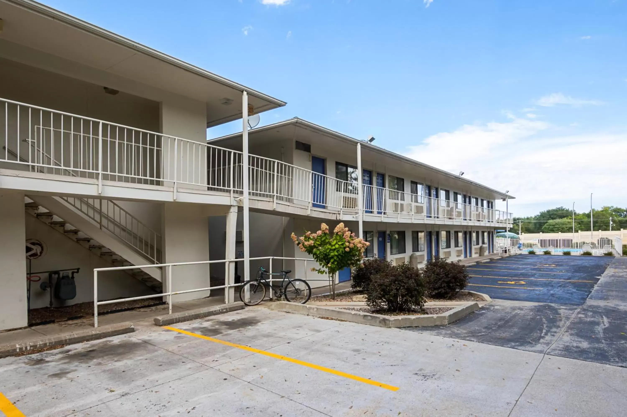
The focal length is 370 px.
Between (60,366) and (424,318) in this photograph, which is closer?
(60,366)

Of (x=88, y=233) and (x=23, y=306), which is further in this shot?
(x=88, y=233)

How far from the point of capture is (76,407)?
3742mm

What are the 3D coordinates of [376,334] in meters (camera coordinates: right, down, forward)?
(1.12, 2.23, 6.57)

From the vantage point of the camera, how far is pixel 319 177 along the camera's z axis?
14.1 meters

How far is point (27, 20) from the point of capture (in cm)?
639

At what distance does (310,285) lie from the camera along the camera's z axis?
44.0 feet

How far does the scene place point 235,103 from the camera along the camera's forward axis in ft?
35.1

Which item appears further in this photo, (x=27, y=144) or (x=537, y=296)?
(x=537, y=296)

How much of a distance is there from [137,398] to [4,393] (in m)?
1.52

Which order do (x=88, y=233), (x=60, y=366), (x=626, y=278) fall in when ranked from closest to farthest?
(x=60, y=366), (x=88, y=233), (x=626, y=278)

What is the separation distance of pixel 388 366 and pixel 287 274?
5844 millimetres

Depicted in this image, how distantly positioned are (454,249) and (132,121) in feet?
70.7

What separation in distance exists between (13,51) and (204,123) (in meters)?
4.36

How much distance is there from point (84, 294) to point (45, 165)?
17.2 feet

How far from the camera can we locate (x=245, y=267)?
31.3ft

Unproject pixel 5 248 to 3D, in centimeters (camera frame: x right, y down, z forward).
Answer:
(-558, 72, 678)

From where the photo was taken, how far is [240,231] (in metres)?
14.0

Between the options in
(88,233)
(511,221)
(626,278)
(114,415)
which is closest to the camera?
(114,415)

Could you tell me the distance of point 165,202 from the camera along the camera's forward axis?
830 cm

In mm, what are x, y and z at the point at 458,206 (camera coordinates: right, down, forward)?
(10137, -168, 26109)

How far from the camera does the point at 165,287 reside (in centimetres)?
973

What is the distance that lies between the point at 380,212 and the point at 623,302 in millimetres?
8038
